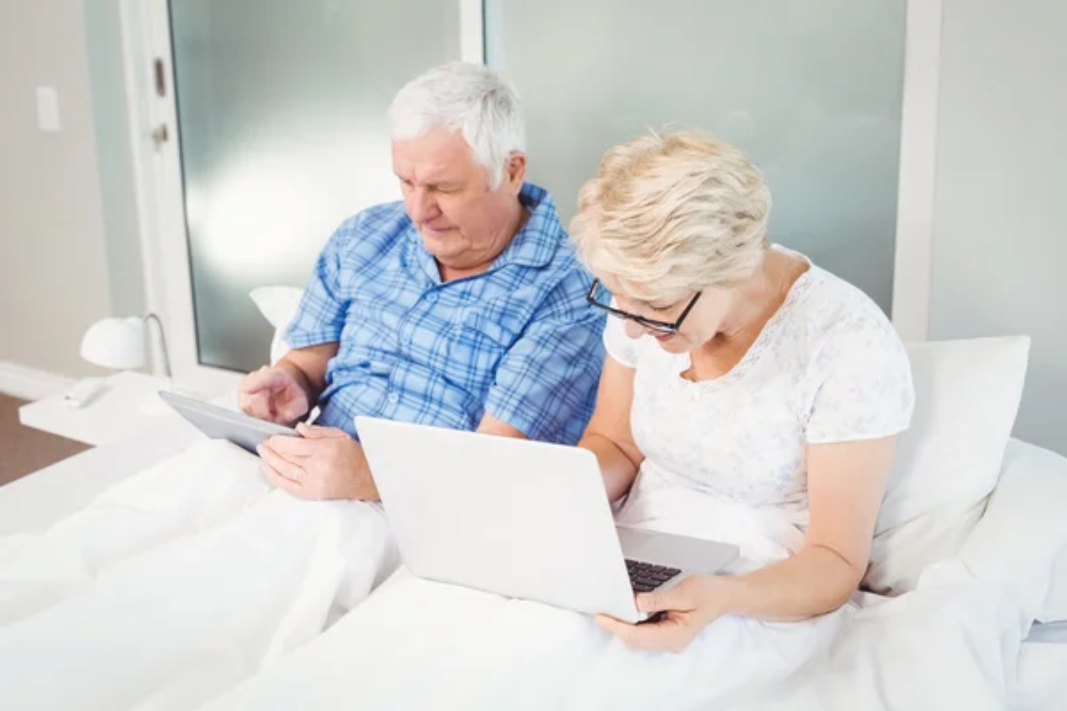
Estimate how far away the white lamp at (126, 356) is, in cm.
222.1
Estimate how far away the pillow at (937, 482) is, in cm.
145.7
